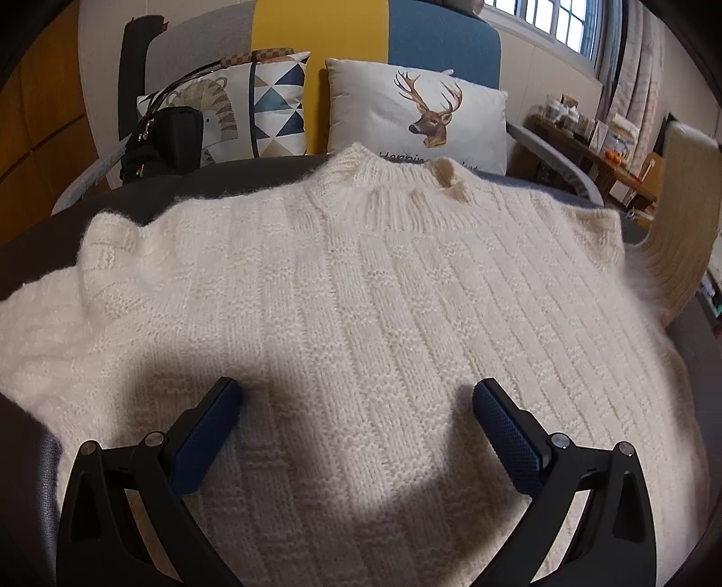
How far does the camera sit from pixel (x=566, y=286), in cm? 16.9 cm
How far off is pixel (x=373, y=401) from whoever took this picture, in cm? 11.1 cm
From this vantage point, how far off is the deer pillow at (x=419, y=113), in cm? 53.6 cm
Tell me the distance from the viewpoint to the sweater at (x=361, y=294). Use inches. 5.8 in
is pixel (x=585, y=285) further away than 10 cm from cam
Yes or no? yes
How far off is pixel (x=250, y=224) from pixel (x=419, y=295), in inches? 4.5 in
